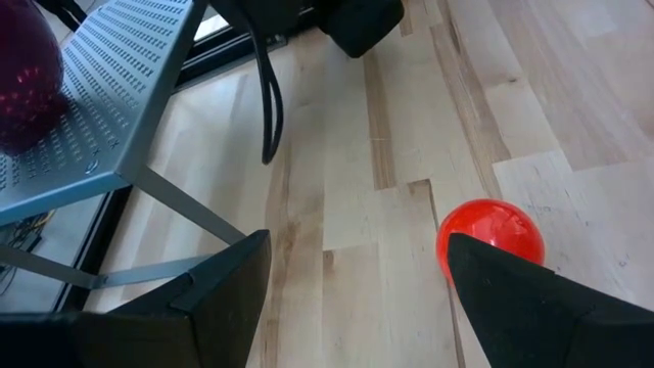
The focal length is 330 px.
To bring the red ball @ (486, 219) to the purple bowl @ (33, 101), should the robot move it toward the left or the right side of the image? left
In the image, is the purple bowl @ (33, 101) down or up with respect to the red ball @ (486, 219)? up
